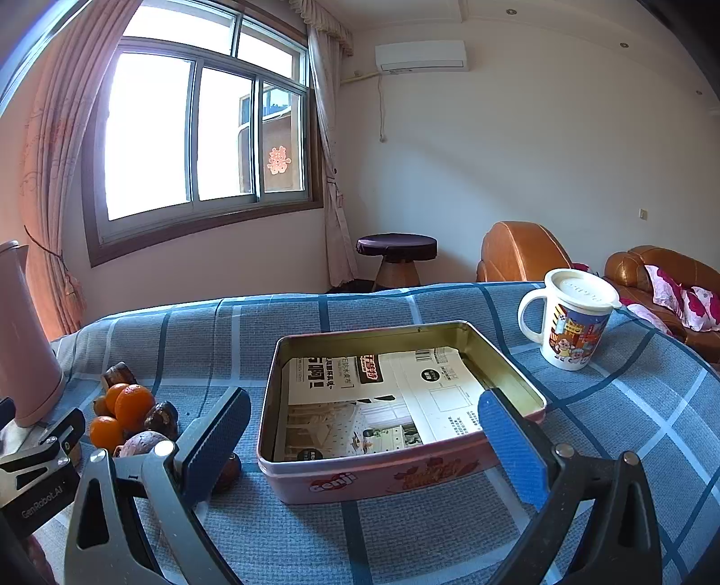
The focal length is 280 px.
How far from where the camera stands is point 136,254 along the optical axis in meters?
0.851

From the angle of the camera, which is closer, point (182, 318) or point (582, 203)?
point (182, 318)

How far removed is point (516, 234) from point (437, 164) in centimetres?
129.4

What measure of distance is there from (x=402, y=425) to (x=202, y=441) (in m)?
0.178

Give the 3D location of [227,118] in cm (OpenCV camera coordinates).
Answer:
(-81.2, -115.2, 122.2)

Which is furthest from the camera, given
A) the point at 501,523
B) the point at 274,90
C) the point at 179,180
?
the point at 274,90

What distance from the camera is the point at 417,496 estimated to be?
0.503ft

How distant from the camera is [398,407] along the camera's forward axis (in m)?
0.234

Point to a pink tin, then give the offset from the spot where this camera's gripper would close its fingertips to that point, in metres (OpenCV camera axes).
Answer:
(404, 468), offset (0.024, 0.058, 0.015)

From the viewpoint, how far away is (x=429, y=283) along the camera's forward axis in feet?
8.221

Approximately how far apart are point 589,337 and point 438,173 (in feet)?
7.384

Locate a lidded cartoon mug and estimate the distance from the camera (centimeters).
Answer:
[571, 320], 23.2 centimeters

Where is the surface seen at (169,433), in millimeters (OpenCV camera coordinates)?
(-162, 103, 172)

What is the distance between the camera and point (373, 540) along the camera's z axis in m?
0.123

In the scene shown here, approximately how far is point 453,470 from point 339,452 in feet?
0.281

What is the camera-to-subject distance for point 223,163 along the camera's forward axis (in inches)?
51.60

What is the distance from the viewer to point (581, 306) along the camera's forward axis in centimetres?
21.5

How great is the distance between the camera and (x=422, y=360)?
0.293m

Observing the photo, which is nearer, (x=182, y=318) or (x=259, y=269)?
(x=182, y=318)
